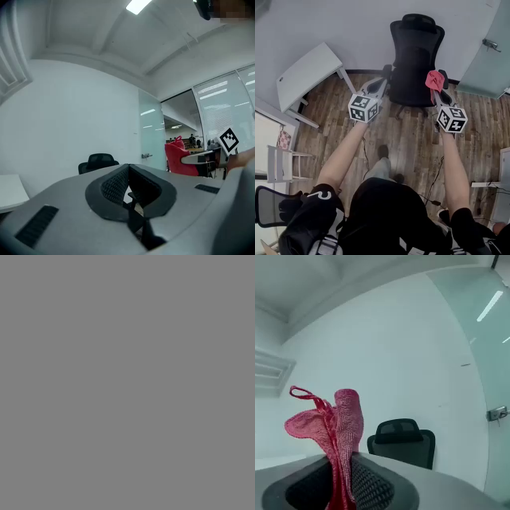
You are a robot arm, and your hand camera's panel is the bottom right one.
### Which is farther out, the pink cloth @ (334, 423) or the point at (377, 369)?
point at (377, 369)

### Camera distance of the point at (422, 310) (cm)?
114.4

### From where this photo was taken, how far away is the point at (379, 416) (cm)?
108.5

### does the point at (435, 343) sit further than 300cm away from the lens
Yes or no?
no

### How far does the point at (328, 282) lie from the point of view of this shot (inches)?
66.1

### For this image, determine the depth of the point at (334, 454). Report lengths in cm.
8.4

